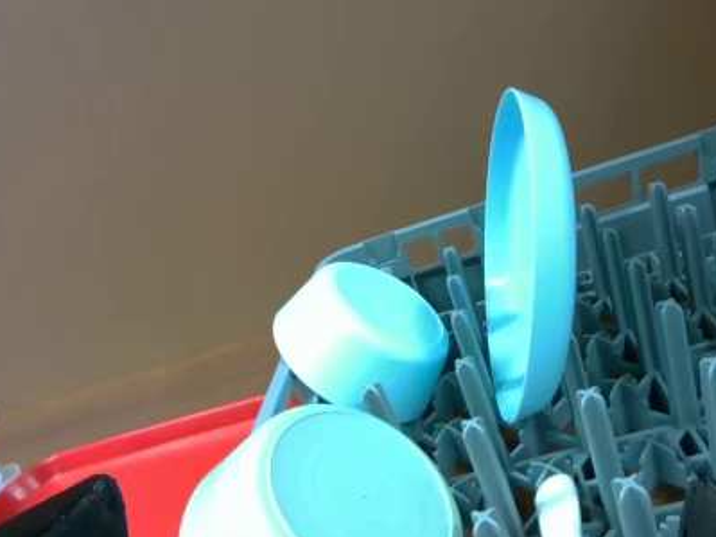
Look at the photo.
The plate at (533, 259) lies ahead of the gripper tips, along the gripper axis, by one hundred sixty-seven millimetres.
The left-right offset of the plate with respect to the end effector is fifty-six millimetres to the right.
